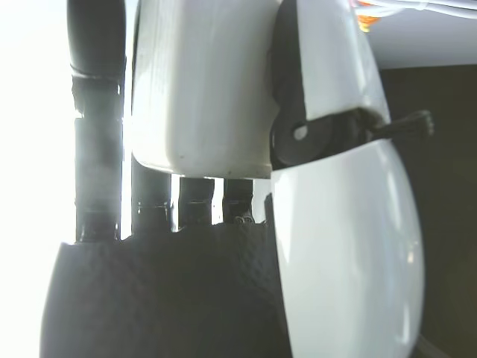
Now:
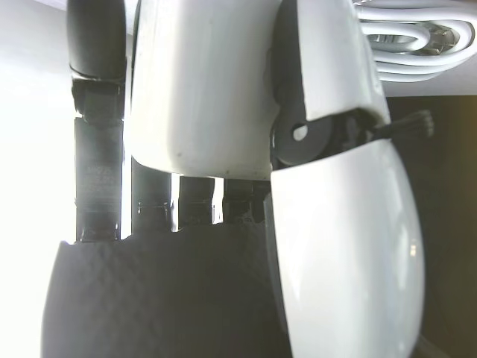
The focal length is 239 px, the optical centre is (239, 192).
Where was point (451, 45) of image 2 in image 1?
out of view
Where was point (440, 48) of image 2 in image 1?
out of view
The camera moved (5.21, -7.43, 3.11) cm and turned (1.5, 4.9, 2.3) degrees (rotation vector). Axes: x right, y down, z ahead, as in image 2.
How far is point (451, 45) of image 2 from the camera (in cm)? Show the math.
In image 1: out of view, so can't triangulate
Depth by eye ≈ 17.5 cm
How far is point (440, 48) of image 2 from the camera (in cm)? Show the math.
In image 1: out of view, so can't triangulate
Depth by eye ≈ 17.9 cm
